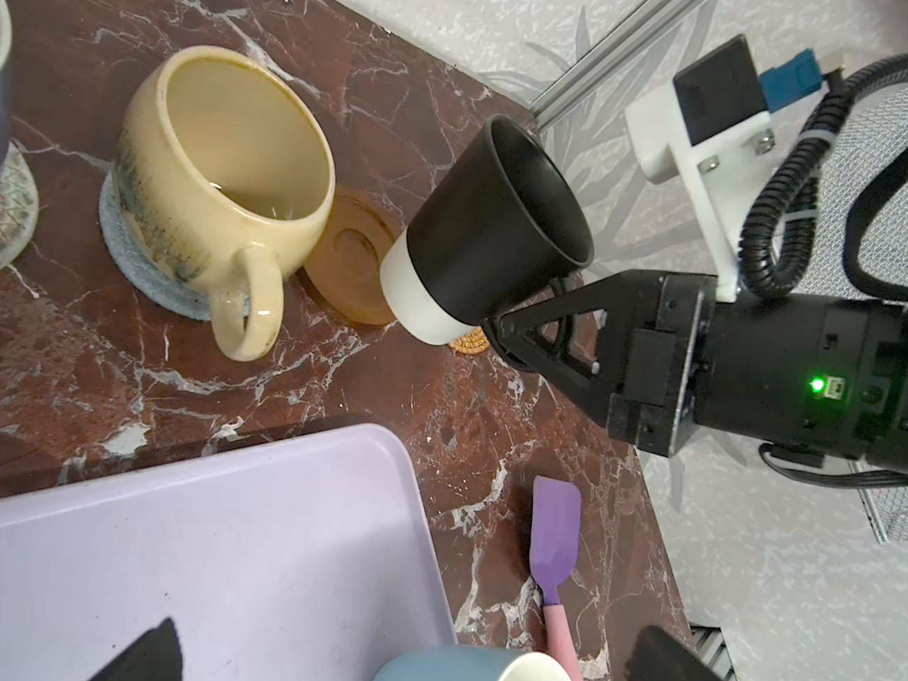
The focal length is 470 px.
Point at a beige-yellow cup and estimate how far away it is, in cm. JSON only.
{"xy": [223, 157], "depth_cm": 26.8}
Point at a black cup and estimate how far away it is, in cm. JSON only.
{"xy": [496, 238], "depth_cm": 23.5}
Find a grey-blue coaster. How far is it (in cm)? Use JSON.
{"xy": [172, 296], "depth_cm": 26.4}
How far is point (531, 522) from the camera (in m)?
0.425
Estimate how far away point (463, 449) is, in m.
0.393
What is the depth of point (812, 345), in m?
0.167
